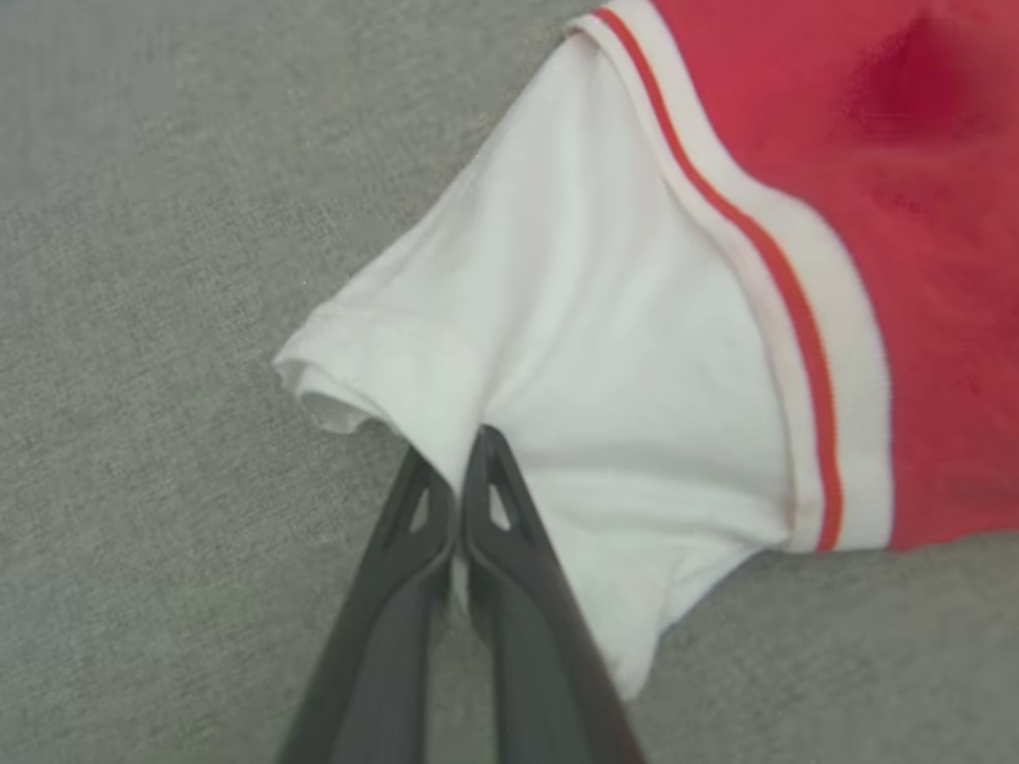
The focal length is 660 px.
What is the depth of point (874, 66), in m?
0.142
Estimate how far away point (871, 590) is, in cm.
13.2
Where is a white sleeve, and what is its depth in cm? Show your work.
Location: (546, 318)
Edge pixels: (432, 210), (787, 539)
Size in pixels = sqrt((787 - 432)^2 + (539 - 210)^2) = 484 px
Real size: about 9.6 cm
Depth = focal length * real size / size in pixels = 660 * 9.6 / 484 = 13.1 cm
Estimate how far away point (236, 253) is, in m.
0.169
